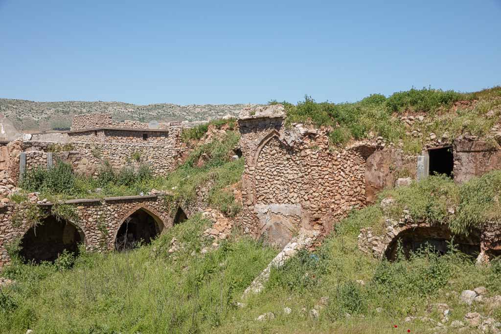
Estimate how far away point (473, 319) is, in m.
8.883
